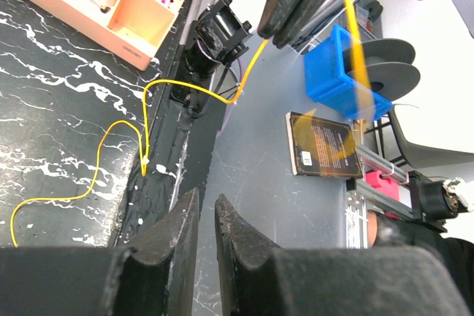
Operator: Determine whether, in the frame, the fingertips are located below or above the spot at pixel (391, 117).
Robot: Below.
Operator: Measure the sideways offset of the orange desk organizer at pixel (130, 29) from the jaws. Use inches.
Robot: Left by 5.4 inches.
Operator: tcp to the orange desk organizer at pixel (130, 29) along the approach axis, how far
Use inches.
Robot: 16.3 inches.
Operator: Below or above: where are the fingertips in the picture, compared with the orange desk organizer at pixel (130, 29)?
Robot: Below.
